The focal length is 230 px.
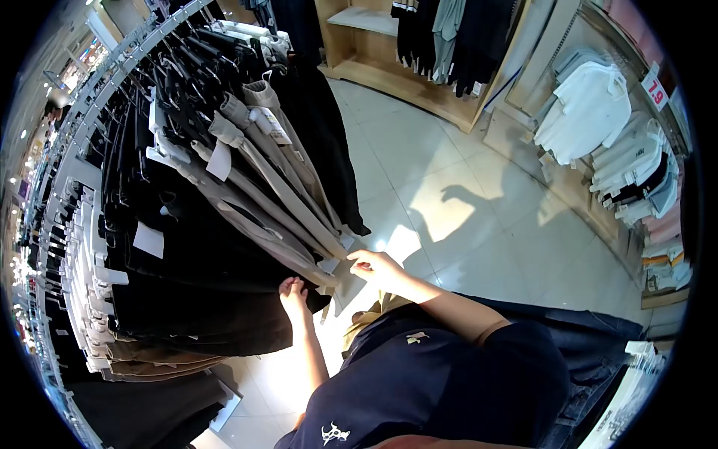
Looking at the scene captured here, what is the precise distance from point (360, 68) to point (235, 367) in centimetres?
243.9

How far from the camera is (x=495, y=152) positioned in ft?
4.603

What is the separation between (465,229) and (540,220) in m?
0.647

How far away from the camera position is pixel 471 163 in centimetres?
141.0

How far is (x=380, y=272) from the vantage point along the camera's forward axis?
1.291 feet

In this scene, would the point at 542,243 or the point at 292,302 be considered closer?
the point at 292,302

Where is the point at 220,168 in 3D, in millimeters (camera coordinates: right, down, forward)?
(-155, -53, 247)

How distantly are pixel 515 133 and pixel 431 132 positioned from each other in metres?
0.669

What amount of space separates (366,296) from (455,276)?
0.564 metres

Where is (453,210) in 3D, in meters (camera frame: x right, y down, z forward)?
(0.681, -0.006, 1.361)

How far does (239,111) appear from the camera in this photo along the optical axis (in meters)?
0.234

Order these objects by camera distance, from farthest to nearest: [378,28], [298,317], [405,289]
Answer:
[378,28], [298,317], [405,289]

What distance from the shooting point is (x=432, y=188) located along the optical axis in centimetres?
140.4

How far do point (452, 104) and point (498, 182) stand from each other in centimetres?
66.9

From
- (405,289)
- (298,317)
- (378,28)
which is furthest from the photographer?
(378,28)

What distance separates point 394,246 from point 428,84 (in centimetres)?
122.5

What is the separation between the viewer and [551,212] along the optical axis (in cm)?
122.5

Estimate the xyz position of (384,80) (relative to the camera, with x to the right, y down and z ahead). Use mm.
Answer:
(287, -1004, 1543)

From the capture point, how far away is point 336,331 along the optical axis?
1248 mm

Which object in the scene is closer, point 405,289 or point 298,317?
point 405,289

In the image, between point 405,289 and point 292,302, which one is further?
point 292,302

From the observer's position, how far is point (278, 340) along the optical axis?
0.591 meters

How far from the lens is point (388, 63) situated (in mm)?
1599
